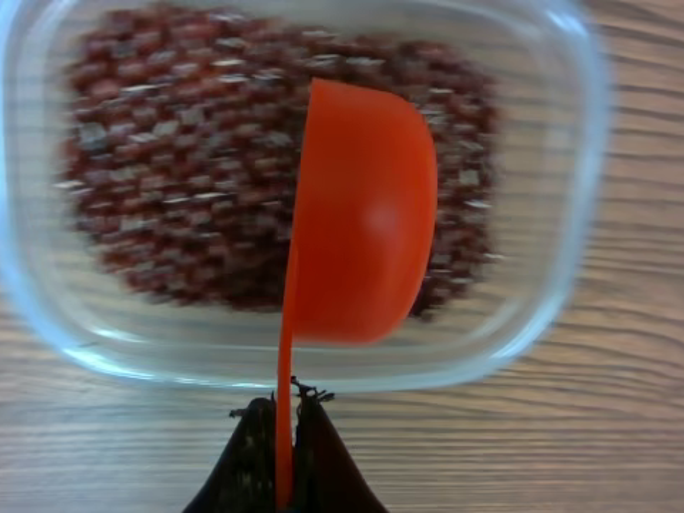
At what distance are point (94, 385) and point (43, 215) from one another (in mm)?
77

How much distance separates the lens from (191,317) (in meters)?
0.20

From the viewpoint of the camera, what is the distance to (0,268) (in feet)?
0.57

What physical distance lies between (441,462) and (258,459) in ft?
0.66

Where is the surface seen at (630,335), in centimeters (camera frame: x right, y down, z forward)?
(14.2, 3.9, 24.2)

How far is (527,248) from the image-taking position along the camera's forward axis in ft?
0.71

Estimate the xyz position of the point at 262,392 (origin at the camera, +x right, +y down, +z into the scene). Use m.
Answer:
(-0.037, 0.062, 0.210)

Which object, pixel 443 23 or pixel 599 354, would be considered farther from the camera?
pixel 599 354

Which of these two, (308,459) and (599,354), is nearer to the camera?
(308,459)

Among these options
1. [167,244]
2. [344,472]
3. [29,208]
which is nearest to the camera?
[344,472]

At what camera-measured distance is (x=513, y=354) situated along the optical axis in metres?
0.23

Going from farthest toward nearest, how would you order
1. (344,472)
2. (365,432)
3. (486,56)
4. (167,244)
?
(365,432) > (486,56) > (167,244) > (344,472)

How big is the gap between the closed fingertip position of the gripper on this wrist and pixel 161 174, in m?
0.09

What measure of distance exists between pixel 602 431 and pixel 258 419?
0.24 metres

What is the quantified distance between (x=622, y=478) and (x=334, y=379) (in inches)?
6.91

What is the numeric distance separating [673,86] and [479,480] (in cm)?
20.6

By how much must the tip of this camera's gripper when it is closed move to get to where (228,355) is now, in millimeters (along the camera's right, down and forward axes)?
(-41, 10, 108)

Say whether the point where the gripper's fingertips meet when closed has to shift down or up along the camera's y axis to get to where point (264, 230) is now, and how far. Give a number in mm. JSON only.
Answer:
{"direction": "up", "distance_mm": 43}

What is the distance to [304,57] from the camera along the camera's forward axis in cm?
16.5

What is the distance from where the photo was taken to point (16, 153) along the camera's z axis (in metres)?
0.16

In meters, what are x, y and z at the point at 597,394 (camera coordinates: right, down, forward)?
(0.129, 0.070, 0.248)

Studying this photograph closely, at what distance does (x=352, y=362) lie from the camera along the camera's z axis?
8.50 inches

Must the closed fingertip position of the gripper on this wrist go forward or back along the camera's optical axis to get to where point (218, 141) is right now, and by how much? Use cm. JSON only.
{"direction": "forward", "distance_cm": 5.3}

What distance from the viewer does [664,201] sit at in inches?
8.88

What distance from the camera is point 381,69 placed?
17.8 cm

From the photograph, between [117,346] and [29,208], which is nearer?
[29,208]

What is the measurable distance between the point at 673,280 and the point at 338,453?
0.764ft
